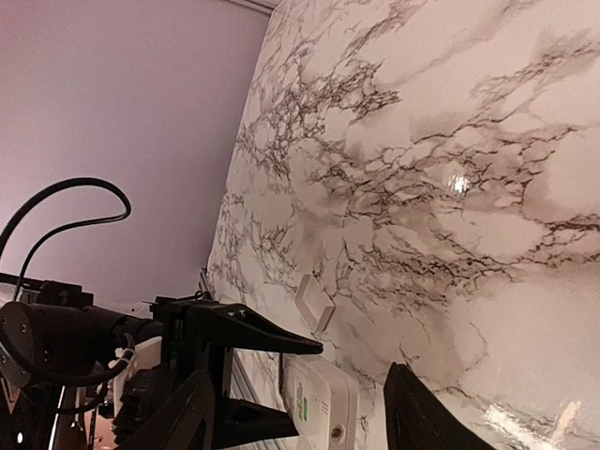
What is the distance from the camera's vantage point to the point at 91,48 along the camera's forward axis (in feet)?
1.991

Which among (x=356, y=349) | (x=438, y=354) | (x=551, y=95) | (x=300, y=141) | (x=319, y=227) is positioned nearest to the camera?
(x=551, y=95)

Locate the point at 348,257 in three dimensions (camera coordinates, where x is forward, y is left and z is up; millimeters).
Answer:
(279, -49, -30)

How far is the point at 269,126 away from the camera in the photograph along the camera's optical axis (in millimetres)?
535

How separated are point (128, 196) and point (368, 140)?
64.6 cm

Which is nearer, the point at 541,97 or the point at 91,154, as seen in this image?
the point at 541,97

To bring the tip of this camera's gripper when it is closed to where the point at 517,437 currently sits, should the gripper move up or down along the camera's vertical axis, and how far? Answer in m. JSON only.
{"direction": "down", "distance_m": 0.060}

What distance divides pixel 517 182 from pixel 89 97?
32.77 inches

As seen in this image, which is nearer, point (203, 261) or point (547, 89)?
point (547, 89)

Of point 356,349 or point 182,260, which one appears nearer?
point 356,349

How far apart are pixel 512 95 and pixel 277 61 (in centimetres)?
50.6

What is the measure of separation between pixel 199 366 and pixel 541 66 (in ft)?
0.910

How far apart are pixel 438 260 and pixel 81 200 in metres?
0.785

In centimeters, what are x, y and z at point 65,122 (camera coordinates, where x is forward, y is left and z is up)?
(62.2, 55.0, 24.3)

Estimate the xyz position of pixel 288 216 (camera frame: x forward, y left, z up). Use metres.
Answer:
(0.407, 0.005, 0.009)

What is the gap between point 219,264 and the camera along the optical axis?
682 mm

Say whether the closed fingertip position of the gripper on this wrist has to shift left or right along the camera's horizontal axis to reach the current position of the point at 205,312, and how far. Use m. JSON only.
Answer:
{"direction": "left", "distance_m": 0.056}

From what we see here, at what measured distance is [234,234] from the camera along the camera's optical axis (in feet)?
1.999

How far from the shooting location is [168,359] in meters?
0.190

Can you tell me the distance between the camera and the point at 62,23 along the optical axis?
556mm

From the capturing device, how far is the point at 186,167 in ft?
2.507

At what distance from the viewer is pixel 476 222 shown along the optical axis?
169 mm

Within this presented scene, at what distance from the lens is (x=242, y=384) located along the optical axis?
0.460 metres

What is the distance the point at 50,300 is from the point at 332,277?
0.262m

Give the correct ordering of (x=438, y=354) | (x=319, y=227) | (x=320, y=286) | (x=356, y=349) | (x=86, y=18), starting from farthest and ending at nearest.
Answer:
(x=86, y=18) > (x=319, y=227) > (x=320, y=286) > (x=356, y=349) > (x=438, y=354)

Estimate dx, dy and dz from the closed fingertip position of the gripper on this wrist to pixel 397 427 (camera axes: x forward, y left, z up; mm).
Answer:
(-9, -31, -14)

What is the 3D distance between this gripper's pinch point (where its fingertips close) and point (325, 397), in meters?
0.071
